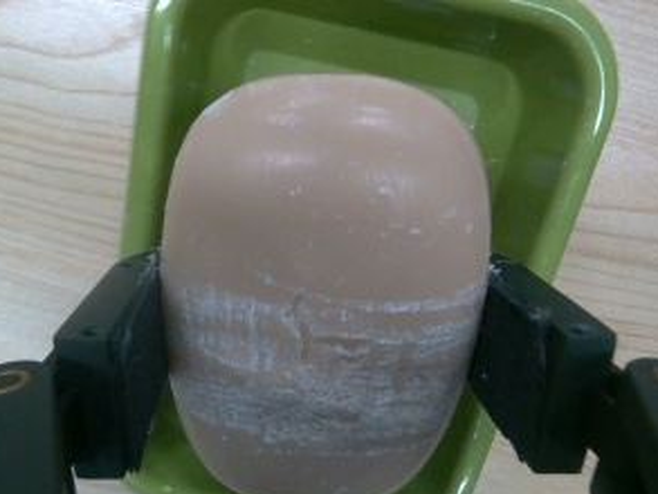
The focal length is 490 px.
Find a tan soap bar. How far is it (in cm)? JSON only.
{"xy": [326, 225], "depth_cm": 6.9}
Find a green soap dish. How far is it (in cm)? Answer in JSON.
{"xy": [510, 59], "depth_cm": 10.8}
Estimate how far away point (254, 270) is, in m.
0.07
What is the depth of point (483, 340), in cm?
8.6
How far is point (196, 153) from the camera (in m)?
0.07
